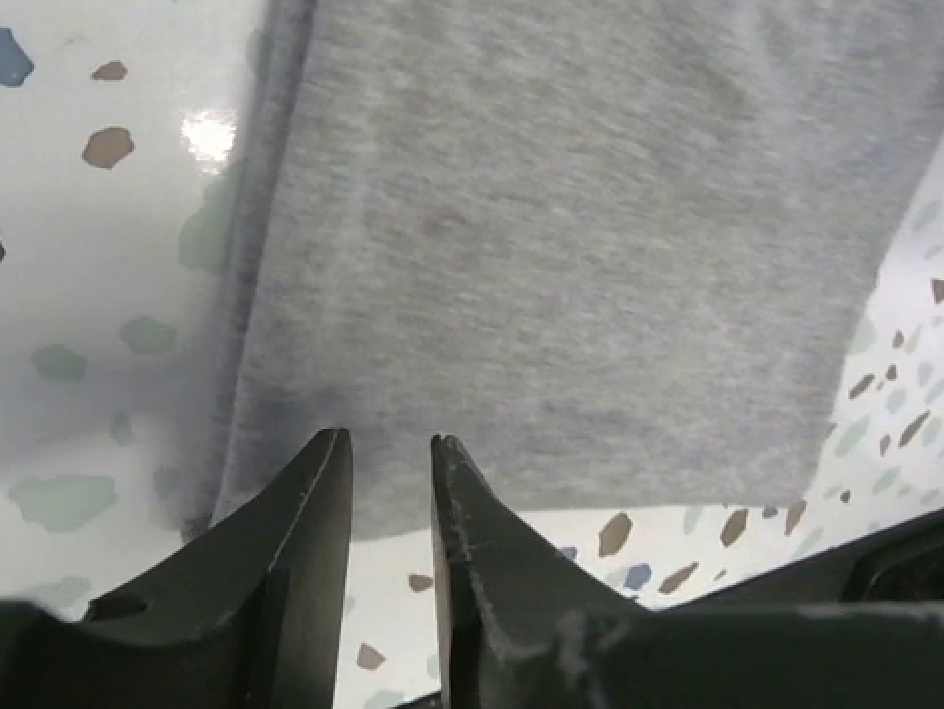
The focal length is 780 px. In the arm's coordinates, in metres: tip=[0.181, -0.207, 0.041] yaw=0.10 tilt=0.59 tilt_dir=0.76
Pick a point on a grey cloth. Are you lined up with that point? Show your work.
Grey cloth: at (589, 156)
Where the gripper would land: (339, 384)
Gap right in the image ≈ 0.061 m
Gap up in the image ≈ 0.042 m
Image right, in the arm's axes = (cos(yaw), sin(yaw)) = (cos(0.10), sin(0.10)) = (0.995, 0.100)
Image up, in the arm's axes = (-sin(yaw), cos(yaw)) = (-0.100, 0.995)
Move = gap right × image right + gap up × image up = 0.061 × (0.995, 0.100) + 0.042 × (-0.100, 0.995) = (0.056, 0.048) m
Target = tip + move = (0.181, -0.207) + (0.056, 0.048) = (0.237, -0.159) m
Distance to move = √(0.056² + 0.048²) = 0.074 m
Lined up (within 0.02 m)? 0.074 ≥ 0.02, so no
